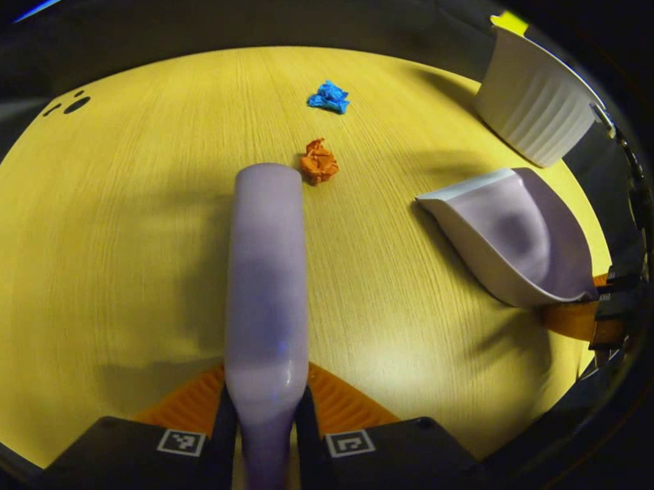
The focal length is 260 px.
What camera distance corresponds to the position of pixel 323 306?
0.170 m

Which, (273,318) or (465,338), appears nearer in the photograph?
(273,318)

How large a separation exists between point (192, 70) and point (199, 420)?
18.29 inches

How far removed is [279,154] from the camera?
217 mm

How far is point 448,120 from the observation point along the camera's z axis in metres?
0.307

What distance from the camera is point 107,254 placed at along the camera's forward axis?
5.88 inches

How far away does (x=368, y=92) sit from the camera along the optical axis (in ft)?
0.967

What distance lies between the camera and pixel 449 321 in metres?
0.183

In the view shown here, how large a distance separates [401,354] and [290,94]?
32.1 cm

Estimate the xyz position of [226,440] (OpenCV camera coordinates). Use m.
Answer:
(-0.033, 0.087, 0.068)

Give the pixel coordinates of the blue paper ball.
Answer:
(330,98)

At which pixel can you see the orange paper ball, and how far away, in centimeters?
(318, 162), 20.1 centimeters

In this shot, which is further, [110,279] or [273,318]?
[110,279]

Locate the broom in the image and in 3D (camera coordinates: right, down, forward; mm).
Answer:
[266,283], at (-27, 19, 112)

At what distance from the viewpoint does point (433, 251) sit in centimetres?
20.6

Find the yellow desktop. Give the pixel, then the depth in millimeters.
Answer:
[85,266], 141 millimeters

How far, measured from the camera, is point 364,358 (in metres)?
0.161

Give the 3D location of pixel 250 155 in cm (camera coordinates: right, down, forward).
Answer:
(-6.4, -9.1, 21.1)

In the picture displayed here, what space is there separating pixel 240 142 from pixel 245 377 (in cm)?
21.9

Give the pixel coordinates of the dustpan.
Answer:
(515, 235)

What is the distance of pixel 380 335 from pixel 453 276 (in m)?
0.086
